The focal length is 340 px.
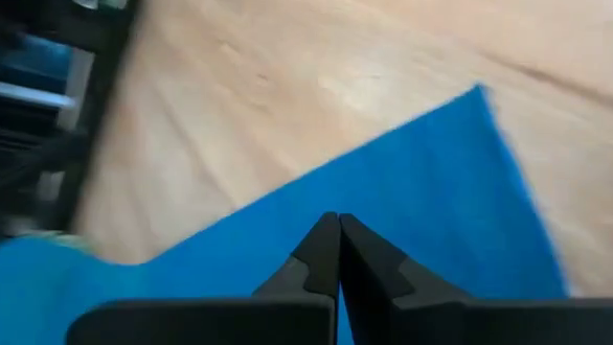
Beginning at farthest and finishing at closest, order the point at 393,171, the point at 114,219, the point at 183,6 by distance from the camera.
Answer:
the point at 114,219 > the point at 183,6 > the point at 393,171

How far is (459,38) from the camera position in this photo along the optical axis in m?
0.121

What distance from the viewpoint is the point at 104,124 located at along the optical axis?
400 millimetres

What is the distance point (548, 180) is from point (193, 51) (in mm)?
245

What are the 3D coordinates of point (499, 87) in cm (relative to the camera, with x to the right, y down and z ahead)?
(6.4, -2.8, 11.1)

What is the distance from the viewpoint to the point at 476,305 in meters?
0.035

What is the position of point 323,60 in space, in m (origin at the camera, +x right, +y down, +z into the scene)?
(0.009, -0.055, 0.165)

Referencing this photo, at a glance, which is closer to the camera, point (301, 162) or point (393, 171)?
point (393, 171)

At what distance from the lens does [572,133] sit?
9.7 cm

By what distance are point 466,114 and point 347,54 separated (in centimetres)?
6.3

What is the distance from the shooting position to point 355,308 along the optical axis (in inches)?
3.20

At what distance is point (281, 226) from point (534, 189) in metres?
0.111

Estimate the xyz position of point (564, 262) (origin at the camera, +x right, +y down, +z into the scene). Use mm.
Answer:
(73, 26, 95)

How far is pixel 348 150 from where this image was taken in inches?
5.92

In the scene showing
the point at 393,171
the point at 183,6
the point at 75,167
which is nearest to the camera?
the point at 393,171

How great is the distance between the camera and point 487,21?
4.53 inches

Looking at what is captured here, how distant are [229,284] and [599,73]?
189mm

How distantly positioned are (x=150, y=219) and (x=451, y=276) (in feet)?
0.819

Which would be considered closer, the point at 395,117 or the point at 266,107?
the point at 395,117

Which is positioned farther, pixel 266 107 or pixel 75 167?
pixel 75 167

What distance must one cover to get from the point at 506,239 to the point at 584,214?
21 mm

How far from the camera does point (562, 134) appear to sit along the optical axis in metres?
0.098

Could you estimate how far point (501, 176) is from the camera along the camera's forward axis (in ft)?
0.354
